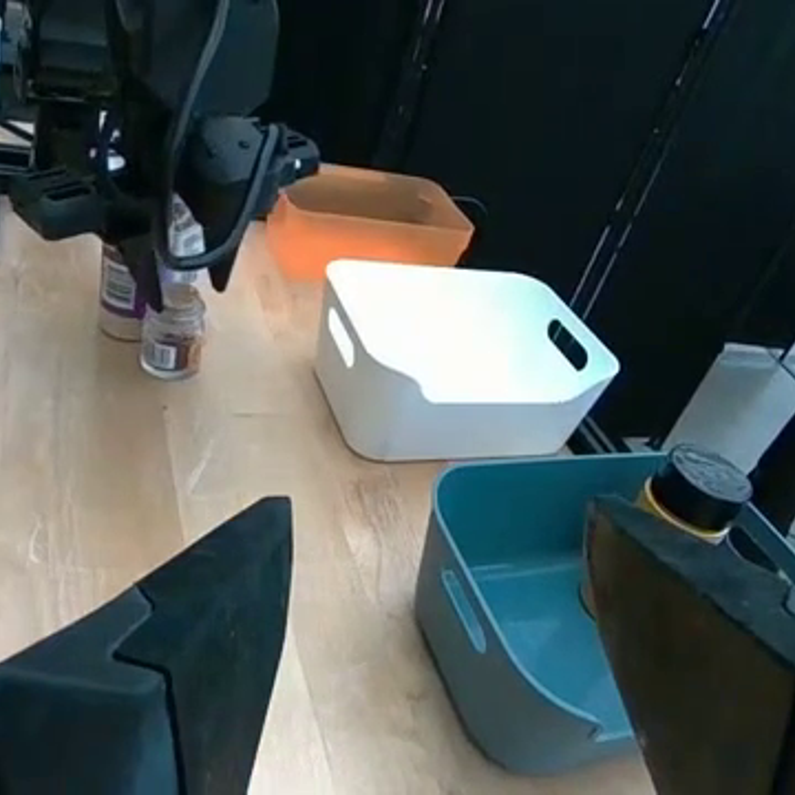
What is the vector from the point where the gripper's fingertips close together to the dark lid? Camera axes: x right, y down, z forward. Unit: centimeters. [15.5, 2.6, 24.8]
